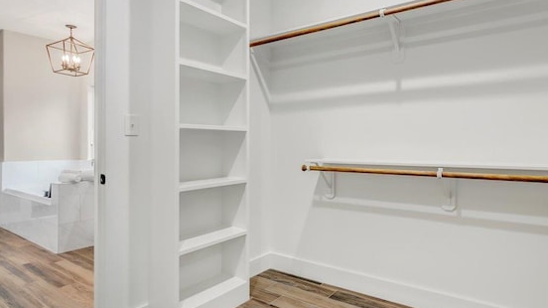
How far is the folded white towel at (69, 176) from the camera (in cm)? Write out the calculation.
Edges: (58, 176), (81, 177)
Real span ≈ 23.0 cm
Span in pixels = √((81 - 58)² + (177 - 176)²) = 23 px
Focal length ≈ 340 px
Distance from the camera = focal length × real span / span in pixels = 340 × 23.0 / 23 = 340.0 cm
